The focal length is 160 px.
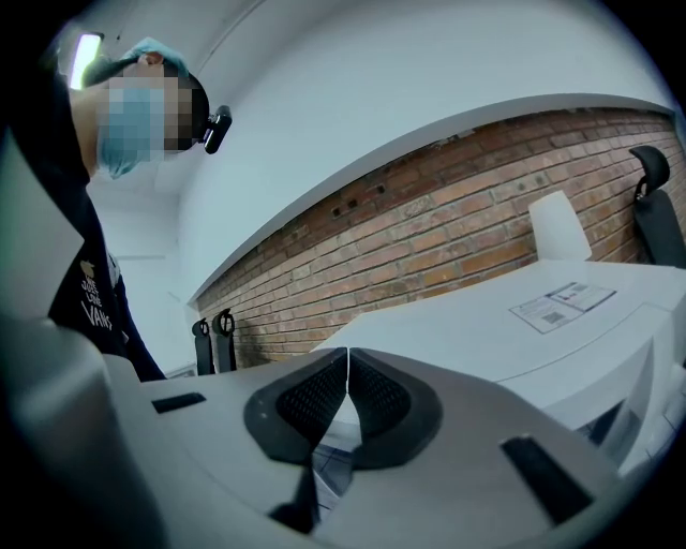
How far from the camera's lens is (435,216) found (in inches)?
18.47

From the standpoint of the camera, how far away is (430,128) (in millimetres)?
343

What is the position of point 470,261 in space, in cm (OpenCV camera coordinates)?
(37.9, -2.6, 42.9)

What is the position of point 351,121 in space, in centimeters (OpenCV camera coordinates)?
(1.5, -49.3, 43.0)

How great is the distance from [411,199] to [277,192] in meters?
0.517

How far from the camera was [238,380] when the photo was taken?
5.9 centimetres

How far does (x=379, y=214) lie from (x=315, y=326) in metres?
0.550

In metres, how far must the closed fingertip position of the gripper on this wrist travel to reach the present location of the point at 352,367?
0.018

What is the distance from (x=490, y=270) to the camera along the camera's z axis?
0.399 m

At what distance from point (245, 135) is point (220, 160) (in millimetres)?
376

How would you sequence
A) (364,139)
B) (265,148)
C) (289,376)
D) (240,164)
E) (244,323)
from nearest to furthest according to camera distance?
(289,376) → (364,139) → (265,148) → (240,164) → (244,323)

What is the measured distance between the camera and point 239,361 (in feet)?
3.824

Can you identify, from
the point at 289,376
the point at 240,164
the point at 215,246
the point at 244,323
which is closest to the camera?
the point at 289,376

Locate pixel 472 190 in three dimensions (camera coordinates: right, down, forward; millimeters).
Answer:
(397, -251, 407)

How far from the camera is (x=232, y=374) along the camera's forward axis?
6.3 cm

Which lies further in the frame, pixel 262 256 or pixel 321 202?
pixel 262 256

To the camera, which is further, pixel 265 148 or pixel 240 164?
pixel 240 164

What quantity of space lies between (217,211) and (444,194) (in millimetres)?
1298

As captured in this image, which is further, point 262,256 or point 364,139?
point 262,256

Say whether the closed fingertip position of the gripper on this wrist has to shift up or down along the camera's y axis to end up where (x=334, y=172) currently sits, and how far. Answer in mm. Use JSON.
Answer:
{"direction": "up", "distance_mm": 363}

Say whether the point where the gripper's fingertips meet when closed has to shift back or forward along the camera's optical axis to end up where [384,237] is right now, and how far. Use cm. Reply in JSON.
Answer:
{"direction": "forward", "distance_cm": 44.6}

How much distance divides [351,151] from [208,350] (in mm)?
1703

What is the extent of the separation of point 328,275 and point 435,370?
2.006 feet

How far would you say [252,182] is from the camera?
0.687 meters

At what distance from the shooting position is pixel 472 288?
275mm

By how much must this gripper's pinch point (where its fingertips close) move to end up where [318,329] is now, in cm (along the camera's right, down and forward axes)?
(-11.9, 22.1, 60.2)

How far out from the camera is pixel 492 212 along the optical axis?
38.4 centimetres
